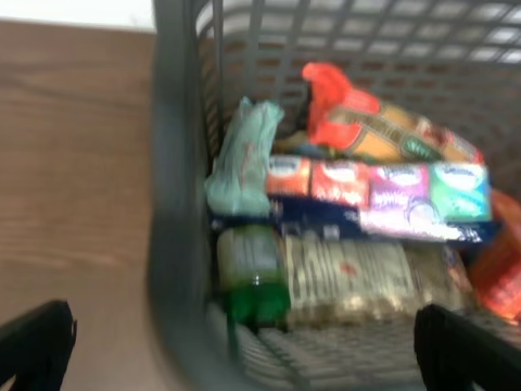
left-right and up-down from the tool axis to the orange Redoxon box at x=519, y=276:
right by 24.6 cm and down by 12.9 cm
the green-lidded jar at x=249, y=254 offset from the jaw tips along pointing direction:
20.7 cm
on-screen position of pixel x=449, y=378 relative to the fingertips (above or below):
below
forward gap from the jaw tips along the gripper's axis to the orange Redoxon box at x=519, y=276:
17.8 cm
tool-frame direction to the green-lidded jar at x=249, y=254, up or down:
down
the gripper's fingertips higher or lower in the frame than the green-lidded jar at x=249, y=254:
lower
